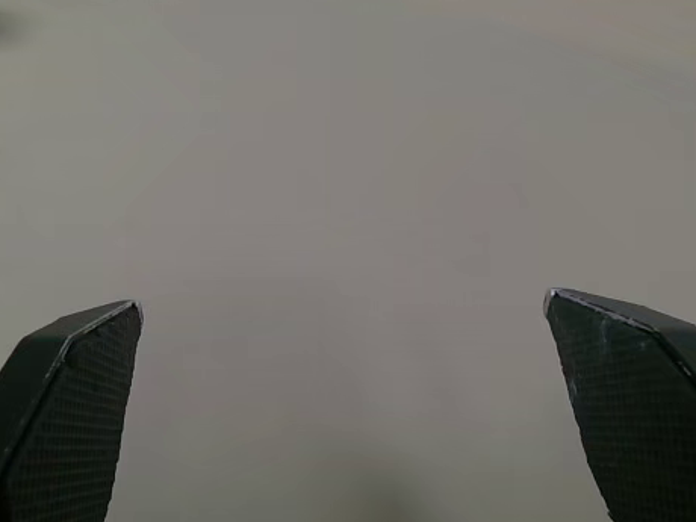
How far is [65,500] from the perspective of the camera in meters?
0.066

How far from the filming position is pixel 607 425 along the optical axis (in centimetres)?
8.6

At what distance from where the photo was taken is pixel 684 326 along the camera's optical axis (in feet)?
0.262

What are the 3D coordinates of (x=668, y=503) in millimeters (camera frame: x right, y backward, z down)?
(38, -73, 29)

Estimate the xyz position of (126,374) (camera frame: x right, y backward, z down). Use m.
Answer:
(-0.035, -0.092, 0.018)

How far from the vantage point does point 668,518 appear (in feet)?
0.239

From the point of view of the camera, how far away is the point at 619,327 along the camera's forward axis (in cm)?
8.4

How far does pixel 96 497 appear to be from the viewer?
0.076 metres

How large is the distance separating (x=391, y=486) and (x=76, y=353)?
0.283 ft

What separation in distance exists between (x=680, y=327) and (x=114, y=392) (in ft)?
0.253

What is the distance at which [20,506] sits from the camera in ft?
0.184

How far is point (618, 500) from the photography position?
8.2 cm

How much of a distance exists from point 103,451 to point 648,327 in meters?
0.074

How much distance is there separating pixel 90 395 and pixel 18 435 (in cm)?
1.6

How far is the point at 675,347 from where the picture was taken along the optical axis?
0.076m

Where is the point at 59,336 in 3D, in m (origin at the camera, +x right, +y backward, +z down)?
(-0.036, -0.072, 0.010)
